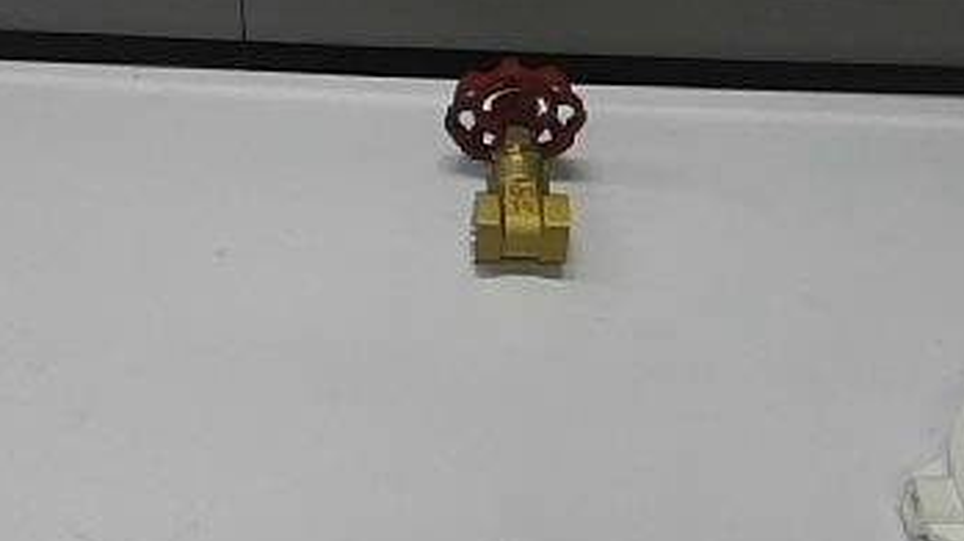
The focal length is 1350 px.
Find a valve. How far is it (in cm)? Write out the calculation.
Pixel: (515, 117)
Opposite edges: (509, 259), (517, 63)
Size in the image = √((517 - 509)² + (259 - 63)²) = 196 px
Real size ≈ 7.2 cm
Depth = focal length · real size / size in the image = 1350 · 7.2 / 196 = 49.6 cm
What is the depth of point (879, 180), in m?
0.542
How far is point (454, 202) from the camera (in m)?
0.517
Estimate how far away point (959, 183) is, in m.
0.543
